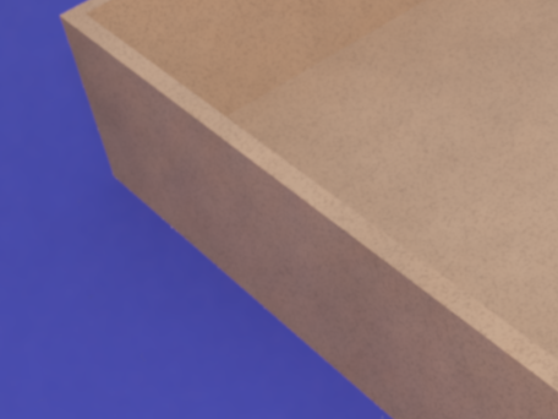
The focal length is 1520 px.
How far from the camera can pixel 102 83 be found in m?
0.539

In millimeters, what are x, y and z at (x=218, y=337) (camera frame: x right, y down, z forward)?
(-20, 43, 508)

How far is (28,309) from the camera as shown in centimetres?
53.7

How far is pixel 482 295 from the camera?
495 millimetres

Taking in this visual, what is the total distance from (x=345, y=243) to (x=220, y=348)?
0.309 ft

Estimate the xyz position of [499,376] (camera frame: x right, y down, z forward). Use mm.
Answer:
(56, 42, 386)

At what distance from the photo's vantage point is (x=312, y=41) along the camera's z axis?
1.987 feet

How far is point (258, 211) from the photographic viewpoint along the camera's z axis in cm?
47.1

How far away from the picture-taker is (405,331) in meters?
0.422

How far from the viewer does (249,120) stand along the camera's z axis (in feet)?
1.943

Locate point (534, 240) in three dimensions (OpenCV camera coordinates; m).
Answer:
(0.085, 0.010, 0.510)

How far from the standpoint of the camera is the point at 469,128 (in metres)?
0.562

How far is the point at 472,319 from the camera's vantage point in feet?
1.268
